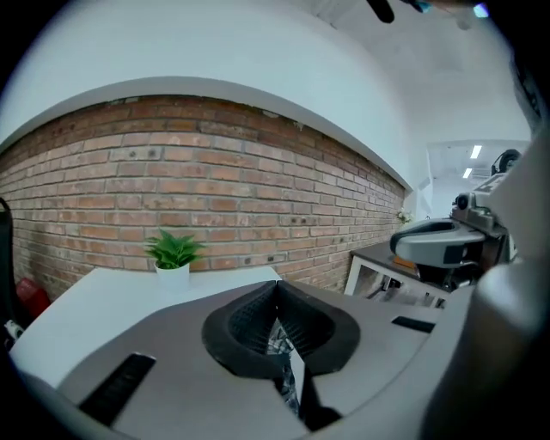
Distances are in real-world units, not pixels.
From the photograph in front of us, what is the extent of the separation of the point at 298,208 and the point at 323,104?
523 millimetres

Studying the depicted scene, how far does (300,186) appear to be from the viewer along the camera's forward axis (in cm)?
63.6

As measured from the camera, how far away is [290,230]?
25.32 inches

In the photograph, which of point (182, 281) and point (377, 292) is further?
point (377, 292)

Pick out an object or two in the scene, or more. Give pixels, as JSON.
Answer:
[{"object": "umbrella", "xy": [278, 344]}]

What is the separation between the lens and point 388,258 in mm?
728

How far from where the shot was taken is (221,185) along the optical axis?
0.479m

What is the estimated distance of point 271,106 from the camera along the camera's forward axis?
43.6cm

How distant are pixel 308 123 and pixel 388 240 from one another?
1.612 metres

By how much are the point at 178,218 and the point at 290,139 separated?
60.7 cm

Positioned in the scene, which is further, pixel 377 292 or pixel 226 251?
pixel 377 292

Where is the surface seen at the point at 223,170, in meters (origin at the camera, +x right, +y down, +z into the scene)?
(-0.201, -0.194, 0.475)

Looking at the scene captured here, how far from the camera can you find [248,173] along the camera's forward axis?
1.698 ft

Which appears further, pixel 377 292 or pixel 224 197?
pixel 377 292

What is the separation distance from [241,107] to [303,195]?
19.98 inches

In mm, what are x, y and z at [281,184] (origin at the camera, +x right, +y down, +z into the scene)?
(30, -164, 590)

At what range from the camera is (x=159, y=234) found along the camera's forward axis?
40.2 cm

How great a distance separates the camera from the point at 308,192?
662mm
